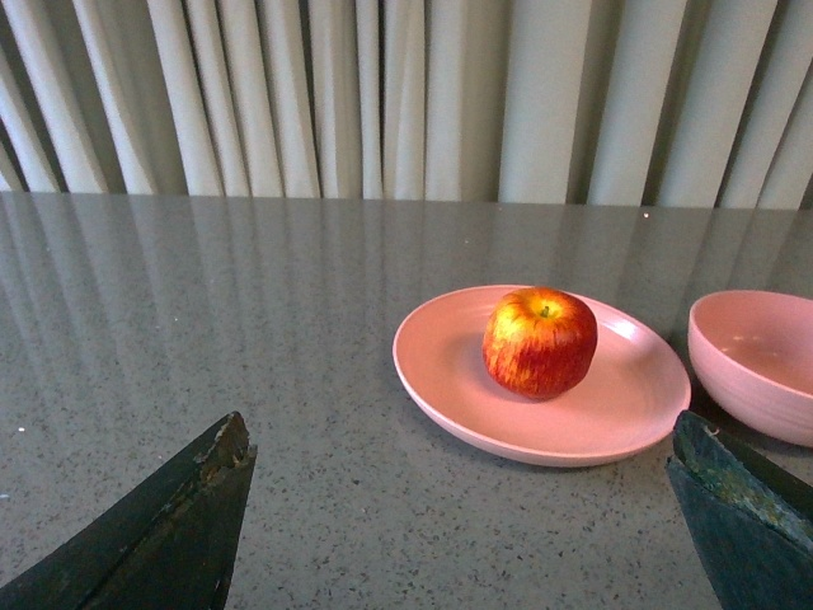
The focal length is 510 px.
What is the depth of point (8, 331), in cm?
41.0
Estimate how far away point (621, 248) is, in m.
0.593
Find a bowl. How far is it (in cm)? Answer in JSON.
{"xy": [762, 383], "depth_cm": 27.6}
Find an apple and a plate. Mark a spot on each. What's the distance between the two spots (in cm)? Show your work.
Apple: pixel (540, 341), depth ≈ 30.2 cm
Plate: pixel (508, 421), depth ≈ 31.9 cm
Difference across the image ≈ 5.4 cm
Depth difference = 31.9 − 30.2 = 1.7 cm
Distance = √(difference across the image² + depth difference²) = √(5.4² + 1.7²) = 5.7 cm
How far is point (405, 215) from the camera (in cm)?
68.3
